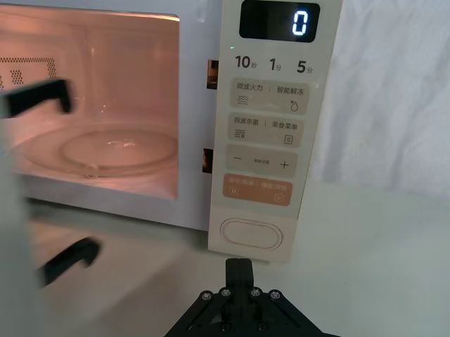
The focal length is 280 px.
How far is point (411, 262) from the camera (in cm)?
30.5
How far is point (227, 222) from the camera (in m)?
0.259
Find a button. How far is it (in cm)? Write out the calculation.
Pixel: (251, 234)
Edges: (220, 228), (282, 239)
Size in pixels = sqrt((282 - 220)^2 + (239 - 228)^2) = 63 px
Real size ≈ 5.8 cm
Distance = focal length * real size / size in pixels = 280 * 5.8 / 63 = 25.8 cm
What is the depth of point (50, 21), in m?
0.435
